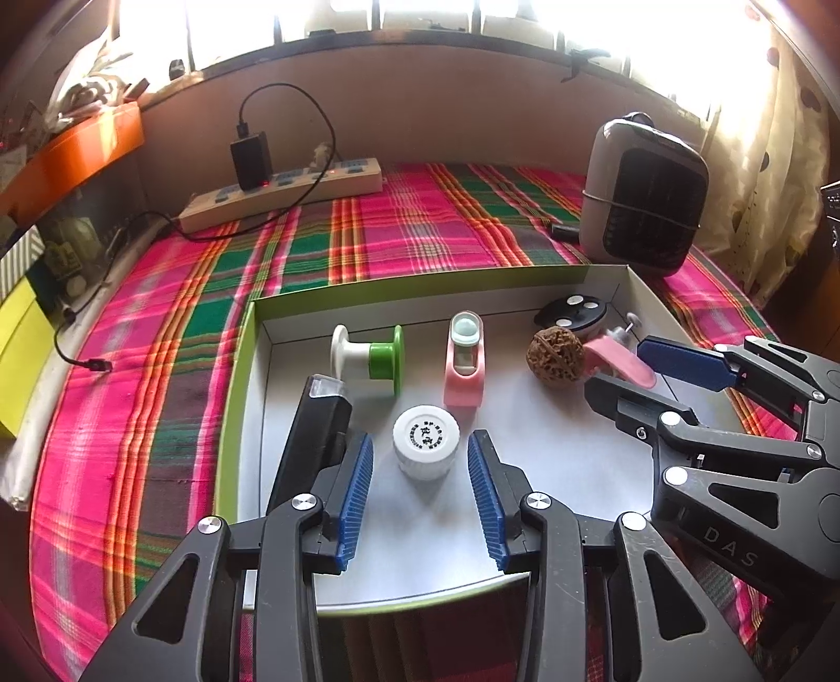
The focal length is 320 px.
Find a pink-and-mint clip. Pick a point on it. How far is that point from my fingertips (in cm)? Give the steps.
Where the fingertips would meet: at (418, 441), depth: about 13.1 cm
Pink-and-mint clip: at (465, 347), depth: about 15.2 cm
Forward = object depth - fingertip depth = 15.2 - 13.1 = 2.1 cm
Right of the fingertips: about 2.2 cm
Down from the fingertips: about -3.9 cm
Straight-line distance = sqrt(forward^2 + right^2 + down^2) = sqrt(2.1^2 + 2.2^2 + (-3.9)^2) = 4.9 cm
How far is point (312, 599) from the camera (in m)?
0.053
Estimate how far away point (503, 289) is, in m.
0.183
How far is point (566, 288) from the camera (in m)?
0.190
